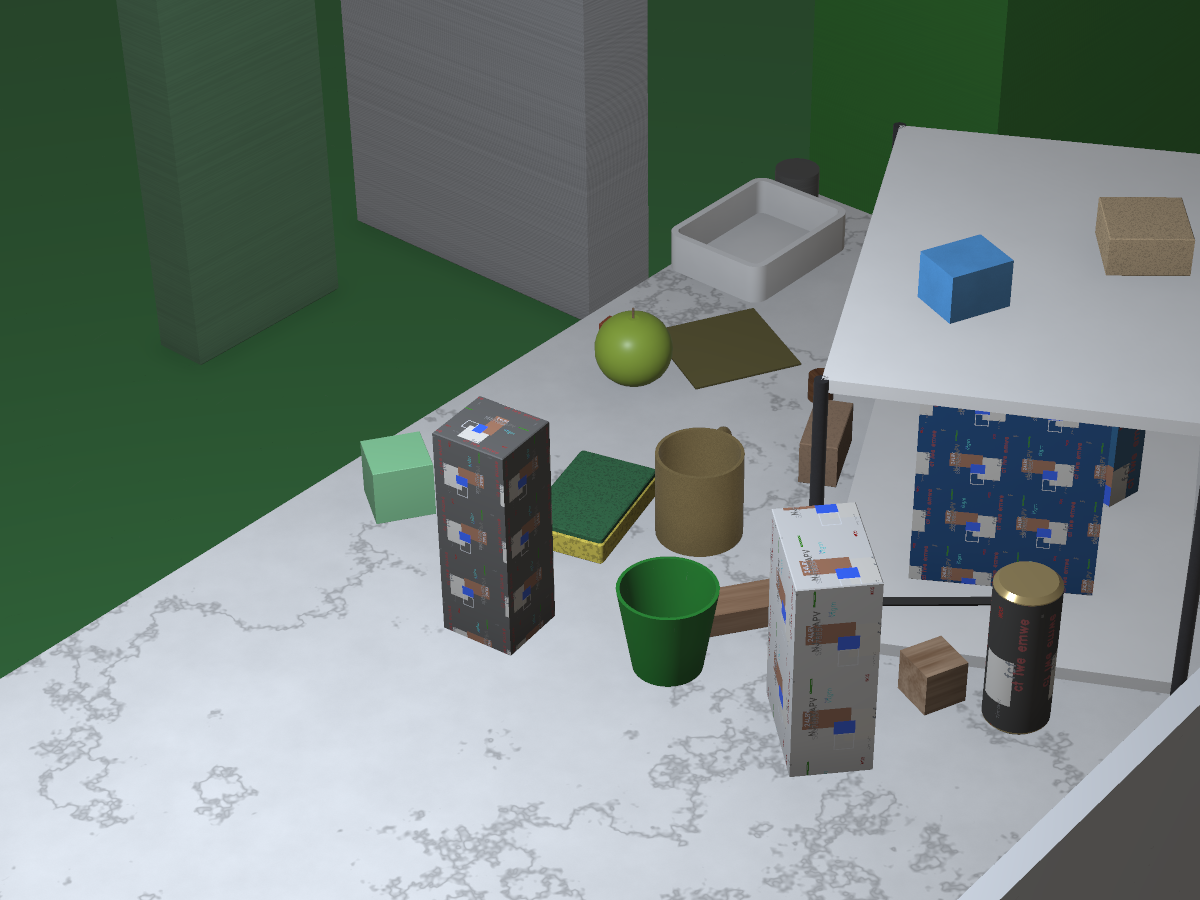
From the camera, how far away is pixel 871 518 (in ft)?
7.296

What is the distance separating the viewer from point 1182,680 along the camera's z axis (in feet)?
6.654

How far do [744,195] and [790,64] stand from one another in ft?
5.787

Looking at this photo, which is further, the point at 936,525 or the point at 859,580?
the point at 936,525

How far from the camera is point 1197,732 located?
69.40 inches

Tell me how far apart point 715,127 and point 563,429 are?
6.217 ft

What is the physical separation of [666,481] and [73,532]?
1339 mm

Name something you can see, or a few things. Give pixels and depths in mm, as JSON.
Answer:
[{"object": "tile", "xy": [728, 348], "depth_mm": 2468}, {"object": "box", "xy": [495, 524], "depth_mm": 2027}]

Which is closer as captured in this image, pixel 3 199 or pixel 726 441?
pixel 726 441

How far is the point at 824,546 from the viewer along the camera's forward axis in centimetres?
191.2

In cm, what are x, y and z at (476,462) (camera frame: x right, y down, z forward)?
(-9.5, 1.0, 200.4)

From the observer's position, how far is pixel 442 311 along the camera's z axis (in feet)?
12.220

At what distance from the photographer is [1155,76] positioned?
3.627 m

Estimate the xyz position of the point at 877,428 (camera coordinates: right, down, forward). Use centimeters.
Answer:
(24.9, -1.9, 233.6)

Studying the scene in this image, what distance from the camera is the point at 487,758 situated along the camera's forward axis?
6.543 ft

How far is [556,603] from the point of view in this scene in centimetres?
215.2

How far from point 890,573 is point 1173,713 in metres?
0.450

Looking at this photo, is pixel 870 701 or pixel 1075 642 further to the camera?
pixel 1075 642
